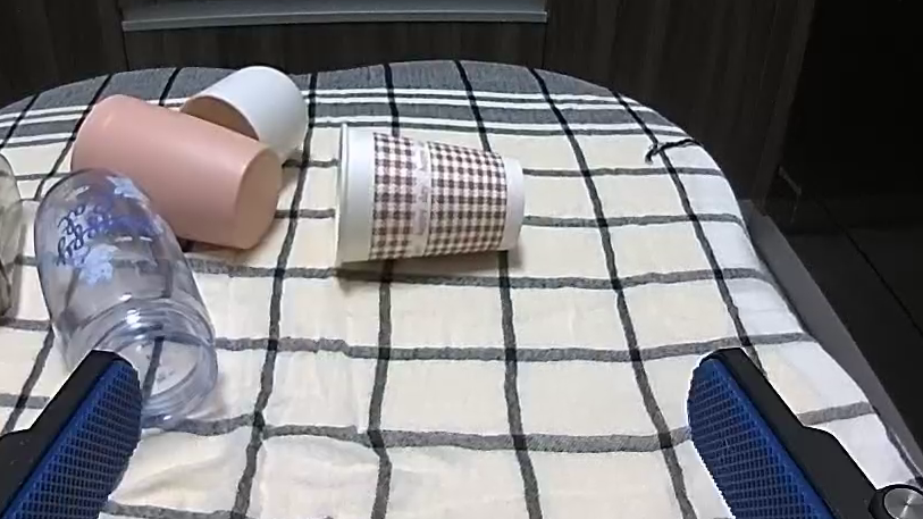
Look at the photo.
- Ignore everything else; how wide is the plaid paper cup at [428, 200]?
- 5.8 cm
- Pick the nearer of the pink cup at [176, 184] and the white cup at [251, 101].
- the pink cup
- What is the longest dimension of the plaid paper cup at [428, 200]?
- 9.3 cm
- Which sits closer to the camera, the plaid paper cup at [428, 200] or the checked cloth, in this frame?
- the checked cloth
